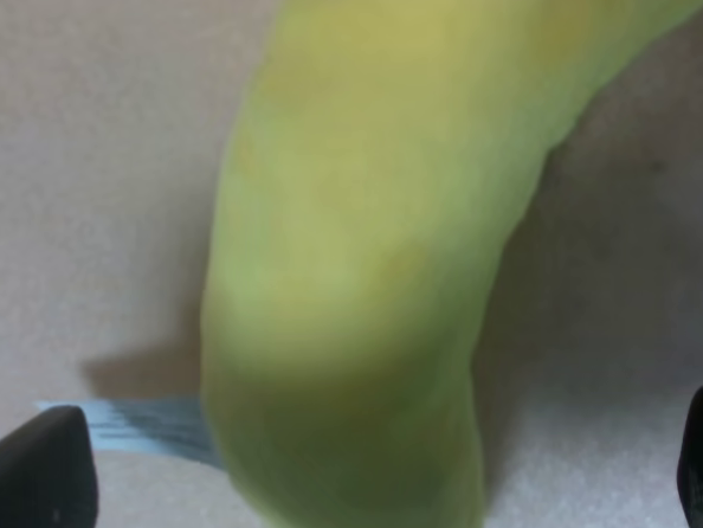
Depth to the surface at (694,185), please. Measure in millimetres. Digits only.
124
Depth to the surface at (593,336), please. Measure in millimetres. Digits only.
133
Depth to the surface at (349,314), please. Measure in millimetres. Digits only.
105
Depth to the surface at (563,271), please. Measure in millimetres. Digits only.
131
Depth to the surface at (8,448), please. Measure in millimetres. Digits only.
104
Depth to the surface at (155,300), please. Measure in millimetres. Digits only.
131
